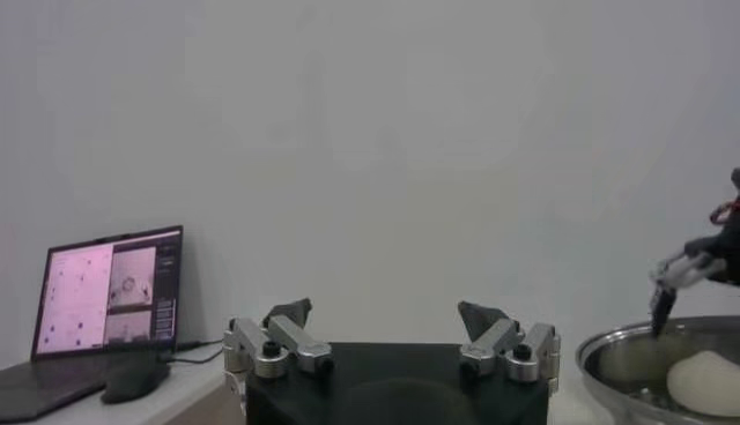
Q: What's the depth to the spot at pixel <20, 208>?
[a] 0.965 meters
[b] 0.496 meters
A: [a] 0.965 meters
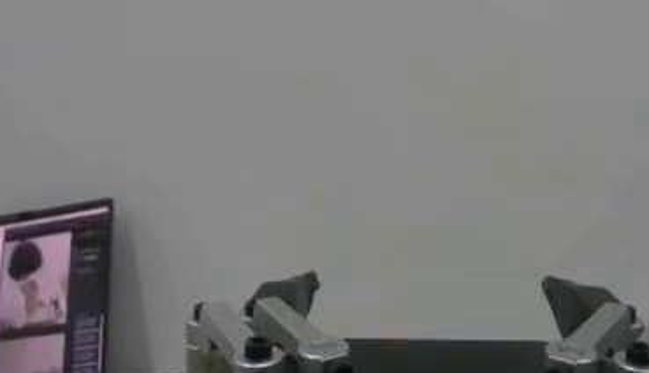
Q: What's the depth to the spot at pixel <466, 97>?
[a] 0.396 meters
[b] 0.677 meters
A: [b] 0.677 meters
